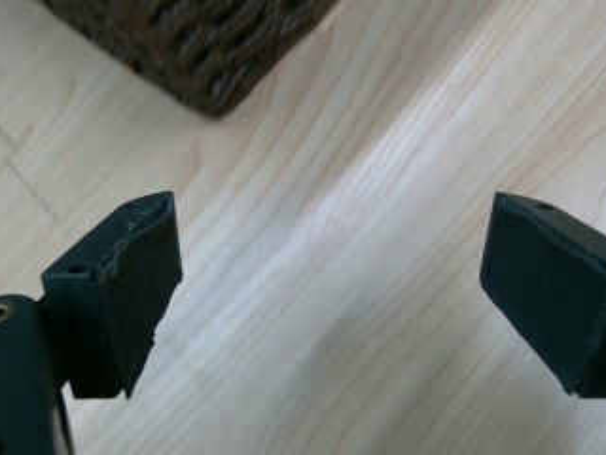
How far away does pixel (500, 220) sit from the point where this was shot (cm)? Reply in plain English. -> Along the camera's viewing axis, pixel (500, 220) is 9.5 cm out.
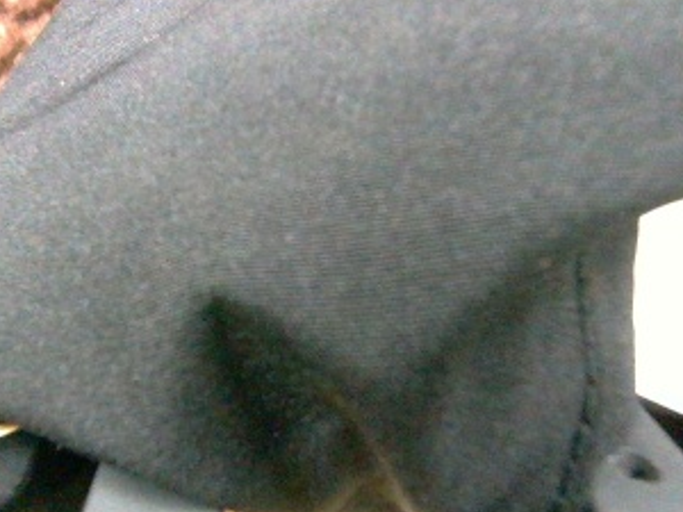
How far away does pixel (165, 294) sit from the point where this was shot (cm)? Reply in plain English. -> Along the camera's viewing axis, pixel (165, 294) is 5.7 cm out.
